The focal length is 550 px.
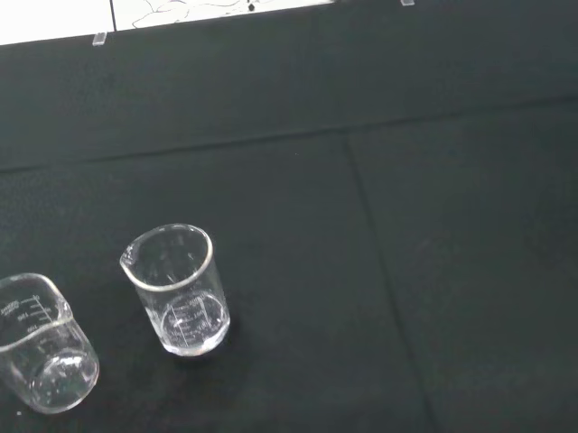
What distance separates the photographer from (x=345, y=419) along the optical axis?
16.49 inches

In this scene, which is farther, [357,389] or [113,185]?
[113,185]

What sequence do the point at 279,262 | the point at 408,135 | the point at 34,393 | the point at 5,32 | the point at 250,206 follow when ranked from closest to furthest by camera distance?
the point at 34,393 < the point at 279,262 < the point at 250,206 < the point at 408,135 < the point at 5,32

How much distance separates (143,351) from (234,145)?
28.6 cm

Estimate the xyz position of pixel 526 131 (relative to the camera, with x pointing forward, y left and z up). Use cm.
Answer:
(64.3, -27.1, 10.0)

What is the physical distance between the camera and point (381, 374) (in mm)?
442

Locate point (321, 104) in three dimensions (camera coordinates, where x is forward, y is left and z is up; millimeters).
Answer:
(715, -39, 147)

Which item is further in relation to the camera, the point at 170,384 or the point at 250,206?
the point at 250,206

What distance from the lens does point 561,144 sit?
0.621 metres

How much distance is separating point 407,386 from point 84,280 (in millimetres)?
317

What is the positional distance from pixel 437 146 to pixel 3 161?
52.3 cm

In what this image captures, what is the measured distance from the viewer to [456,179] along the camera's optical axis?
59.6 centimetres

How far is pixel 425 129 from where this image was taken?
2.168 ft

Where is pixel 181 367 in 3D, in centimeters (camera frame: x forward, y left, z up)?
(46.1, 9.1, -12.5)

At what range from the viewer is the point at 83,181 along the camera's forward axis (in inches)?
25.30

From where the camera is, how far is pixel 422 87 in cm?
72.2

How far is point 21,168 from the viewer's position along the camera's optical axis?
2.199ft

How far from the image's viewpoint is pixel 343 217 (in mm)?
568

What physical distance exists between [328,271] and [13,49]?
0.682m

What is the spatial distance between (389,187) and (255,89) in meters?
0.262

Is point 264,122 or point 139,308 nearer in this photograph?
point 139,308

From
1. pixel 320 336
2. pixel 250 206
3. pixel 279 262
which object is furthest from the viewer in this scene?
pixel 250 206

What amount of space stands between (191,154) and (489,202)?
34.3cm
